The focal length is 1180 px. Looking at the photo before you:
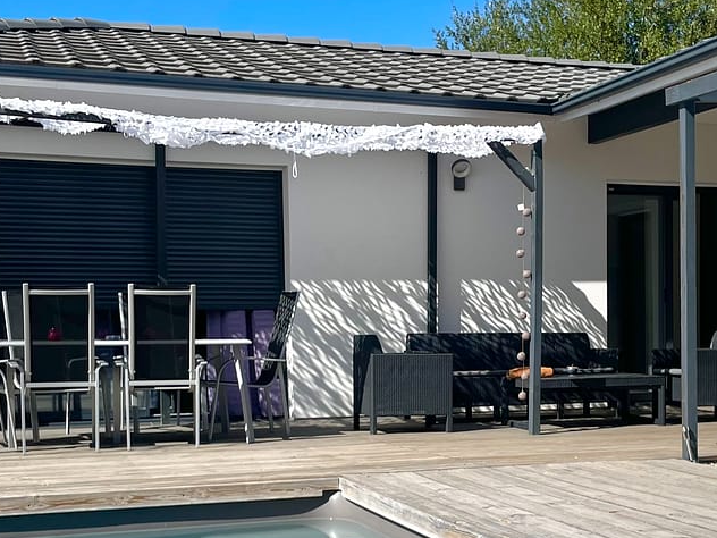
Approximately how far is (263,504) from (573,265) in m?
5.47

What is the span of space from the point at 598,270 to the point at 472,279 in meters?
1.25

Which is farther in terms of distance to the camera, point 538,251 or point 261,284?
point 261,284

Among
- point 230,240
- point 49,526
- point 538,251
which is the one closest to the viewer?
point 49,526

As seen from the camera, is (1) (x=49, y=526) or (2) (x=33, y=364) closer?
(1) (x=49, y=526)

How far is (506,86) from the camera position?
1084 centimetres

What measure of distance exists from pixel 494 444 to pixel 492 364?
2222mm

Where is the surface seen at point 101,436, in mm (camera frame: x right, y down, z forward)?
(-1717, 1132, 8050)

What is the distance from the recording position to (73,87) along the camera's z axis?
9.25m

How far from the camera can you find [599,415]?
9.90m

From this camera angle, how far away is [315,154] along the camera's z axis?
9.35 metres

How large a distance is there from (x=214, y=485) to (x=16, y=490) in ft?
3.09

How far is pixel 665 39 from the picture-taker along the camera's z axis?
26.4 meters

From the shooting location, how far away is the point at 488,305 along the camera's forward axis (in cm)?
1049

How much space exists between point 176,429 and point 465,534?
188 inches

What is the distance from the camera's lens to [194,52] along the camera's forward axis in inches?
422

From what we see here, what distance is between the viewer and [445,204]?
411 inches

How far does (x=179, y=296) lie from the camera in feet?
30.5

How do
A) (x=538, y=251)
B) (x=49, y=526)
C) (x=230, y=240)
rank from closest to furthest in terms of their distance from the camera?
(x=49, y=526) < (x=538, y=251) < (x=230, y=240)

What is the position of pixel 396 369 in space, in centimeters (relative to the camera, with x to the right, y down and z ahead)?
(27, 72, 843)

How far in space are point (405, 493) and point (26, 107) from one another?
3.83 meters

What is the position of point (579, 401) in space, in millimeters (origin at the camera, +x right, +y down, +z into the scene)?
(1834, 1095, 9658)
